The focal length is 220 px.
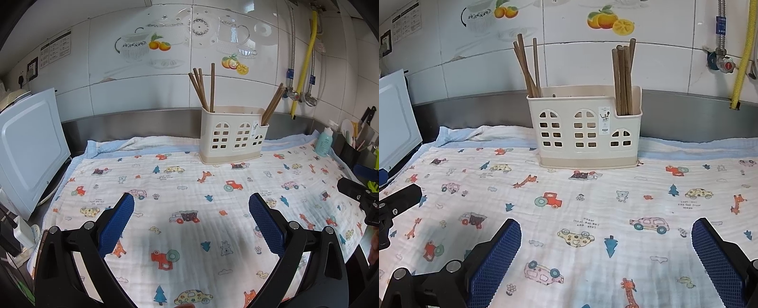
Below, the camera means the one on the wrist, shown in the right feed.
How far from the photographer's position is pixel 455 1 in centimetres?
42.1

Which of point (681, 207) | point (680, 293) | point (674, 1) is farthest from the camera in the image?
point (674, 1)

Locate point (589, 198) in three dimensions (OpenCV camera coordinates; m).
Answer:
(0.033, 0.070, 0.343)

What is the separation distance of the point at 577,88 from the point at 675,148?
0.827 ft

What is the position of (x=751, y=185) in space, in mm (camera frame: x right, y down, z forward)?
(345, 59, 305)

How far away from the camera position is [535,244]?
278 mm

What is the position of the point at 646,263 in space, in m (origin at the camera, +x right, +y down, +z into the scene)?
(0.091, 0.135, 0.230)

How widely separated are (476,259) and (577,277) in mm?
195

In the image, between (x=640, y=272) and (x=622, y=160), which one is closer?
(x=640, y=272)

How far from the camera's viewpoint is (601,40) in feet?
1.386

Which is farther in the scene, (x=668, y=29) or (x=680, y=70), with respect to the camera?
(x=680, y=70)

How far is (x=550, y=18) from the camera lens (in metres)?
0.418

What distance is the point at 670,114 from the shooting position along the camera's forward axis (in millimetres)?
450

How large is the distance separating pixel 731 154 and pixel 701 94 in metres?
0.158

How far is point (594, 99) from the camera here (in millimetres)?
335

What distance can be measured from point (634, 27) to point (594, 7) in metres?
0.096

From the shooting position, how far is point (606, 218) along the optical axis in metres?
0.302

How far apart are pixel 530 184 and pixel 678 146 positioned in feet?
1.086

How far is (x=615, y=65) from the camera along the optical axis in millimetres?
267

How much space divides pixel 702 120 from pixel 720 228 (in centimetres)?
28.1

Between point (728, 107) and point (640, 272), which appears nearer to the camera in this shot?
point (640, 272)

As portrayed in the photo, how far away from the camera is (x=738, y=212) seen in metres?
0.263

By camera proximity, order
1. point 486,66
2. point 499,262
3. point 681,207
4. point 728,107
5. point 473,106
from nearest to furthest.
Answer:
point 499,262 < point 681,207 < point 728,107 < point 486,66 < point 473,106
